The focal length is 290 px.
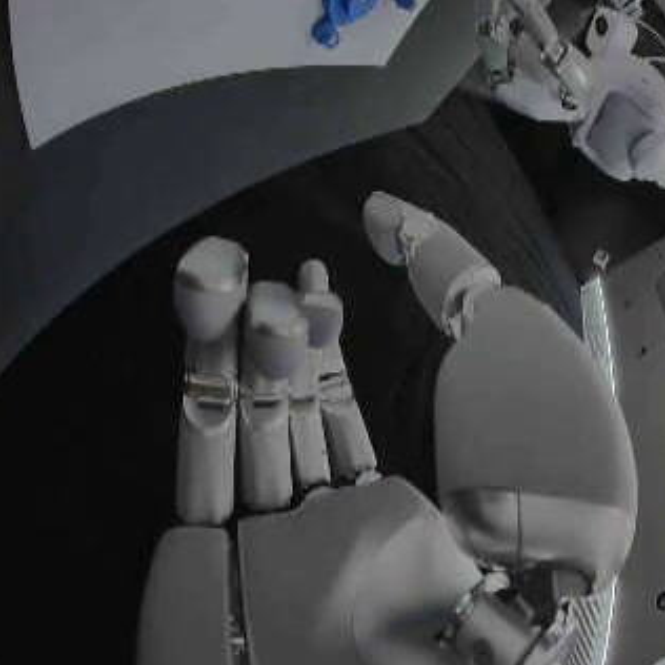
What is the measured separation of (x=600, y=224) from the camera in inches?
82.66

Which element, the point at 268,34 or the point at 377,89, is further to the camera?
the point at 377,89

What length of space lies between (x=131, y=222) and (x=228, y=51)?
0.153 metres

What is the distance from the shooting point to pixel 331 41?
197 millimetres

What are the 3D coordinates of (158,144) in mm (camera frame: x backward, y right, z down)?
(-188, -145, -117)

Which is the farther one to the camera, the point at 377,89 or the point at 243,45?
the point at 377,89

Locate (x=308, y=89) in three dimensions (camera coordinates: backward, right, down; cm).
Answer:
(-27.5, -3.5, -21.8)

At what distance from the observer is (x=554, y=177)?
2.172 metres

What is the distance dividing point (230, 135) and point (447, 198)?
1.328m

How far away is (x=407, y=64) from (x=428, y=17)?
0.088 m

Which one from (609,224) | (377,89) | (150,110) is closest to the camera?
(150,110)

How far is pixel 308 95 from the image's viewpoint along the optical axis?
284 mm

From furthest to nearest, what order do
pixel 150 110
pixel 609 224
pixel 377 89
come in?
pixel 609 224 > pixel 377 89 > pixel 150 110

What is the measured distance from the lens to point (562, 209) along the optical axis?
2.265 meters

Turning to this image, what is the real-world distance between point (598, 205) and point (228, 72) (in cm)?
358.3

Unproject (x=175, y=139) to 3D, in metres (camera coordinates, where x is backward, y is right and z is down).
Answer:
(-0.200, -0.137, -0.126)

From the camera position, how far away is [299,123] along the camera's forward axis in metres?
0.322

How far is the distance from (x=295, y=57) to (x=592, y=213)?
351.2cm

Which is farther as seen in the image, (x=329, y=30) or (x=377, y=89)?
(x=377, y=89)

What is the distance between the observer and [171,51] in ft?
0.432

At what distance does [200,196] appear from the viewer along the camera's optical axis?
296 mm

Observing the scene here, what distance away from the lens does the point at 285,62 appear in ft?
0.695

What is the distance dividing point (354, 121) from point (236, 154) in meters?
0.237
